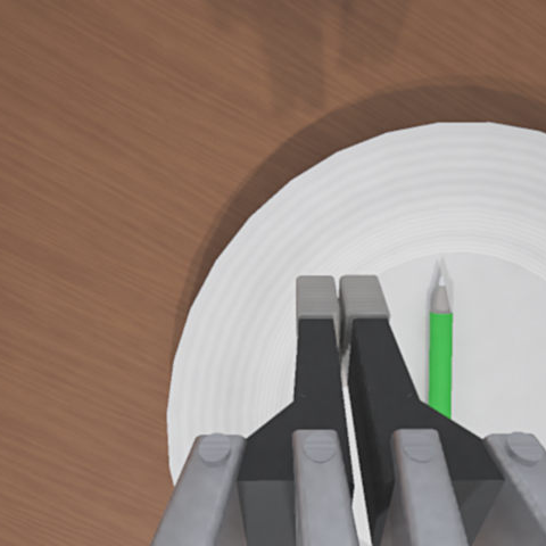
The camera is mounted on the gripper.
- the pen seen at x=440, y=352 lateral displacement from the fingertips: Right: 0.050 m.
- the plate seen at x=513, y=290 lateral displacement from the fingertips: Right: 0.087 m.
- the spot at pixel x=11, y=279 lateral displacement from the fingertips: Left: 0.127 m.
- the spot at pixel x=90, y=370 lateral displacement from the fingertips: Left: 0.097 m.
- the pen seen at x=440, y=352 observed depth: 0.160 m.
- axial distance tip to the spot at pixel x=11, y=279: 0.050 m.
